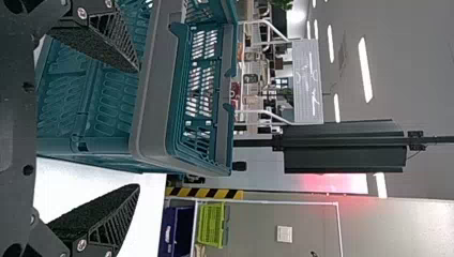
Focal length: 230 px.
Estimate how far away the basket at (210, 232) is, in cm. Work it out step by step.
Real span ~ 20.0 cm
Edge pixels: (198, 224), (222, 225)
Apparent span = sqrt((222 - 198)**2 + (225 - 224)**2) = 24 px
Depth = focal length * real span / apparent span = 230 * 20.0 / 24 = 191.7 cm
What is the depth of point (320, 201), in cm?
202.1
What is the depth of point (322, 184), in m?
2.061
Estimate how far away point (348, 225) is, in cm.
191.9
